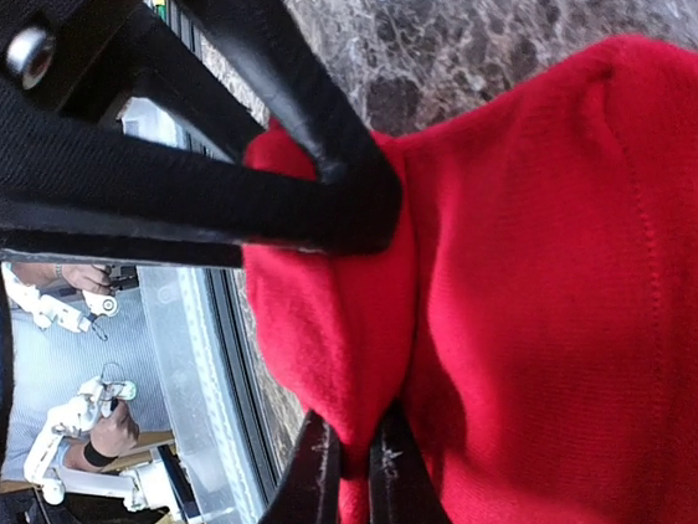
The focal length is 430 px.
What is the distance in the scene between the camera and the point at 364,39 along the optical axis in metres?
0.089

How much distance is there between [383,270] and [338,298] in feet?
0.035

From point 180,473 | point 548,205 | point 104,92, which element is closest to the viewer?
point 548,205

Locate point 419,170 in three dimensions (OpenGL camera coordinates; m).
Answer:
(0.013, 0.016, -0.075)

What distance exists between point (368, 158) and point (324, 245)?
17mm

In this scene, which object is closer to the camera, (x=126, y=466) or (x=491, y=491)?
(x=491, y=491)

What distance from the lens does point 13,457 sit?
72.8 cm

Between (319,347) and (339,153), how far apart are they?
1.27 inches

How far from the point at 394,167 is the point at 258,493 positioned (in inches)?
9.06

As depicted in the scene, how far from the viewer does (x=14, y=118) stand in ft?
0.116

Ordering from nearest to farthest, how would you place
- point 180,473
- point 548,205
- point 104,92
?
point 548,205 → point 104,92 → point 180,473

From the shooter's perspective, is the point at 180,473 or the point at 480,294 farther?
the point at 180,473

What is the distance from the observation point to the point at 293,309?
71 millimetres

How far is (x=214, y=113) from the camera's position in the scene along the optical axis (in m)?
0.085

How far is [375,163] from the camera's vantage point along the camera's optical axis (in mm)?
73

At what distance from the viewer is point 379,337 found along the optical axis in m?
0.073

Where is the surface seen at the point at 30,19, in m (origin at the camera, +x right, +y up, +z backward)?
(-0.041, 0.031, -0.038)

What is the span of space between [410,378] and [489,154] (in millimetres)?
44

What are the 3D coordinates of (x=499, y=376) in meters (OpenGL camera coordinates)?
(0.023, -0.018, -0.061)

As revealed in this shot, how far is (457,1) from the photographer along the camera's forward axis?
0.066 meters

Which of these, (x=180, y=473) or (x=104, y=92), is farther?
(x=180, y=473)

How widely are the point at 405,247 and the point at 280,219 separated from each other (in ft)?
0.086

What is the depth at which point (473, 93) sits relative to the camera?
0.222ft
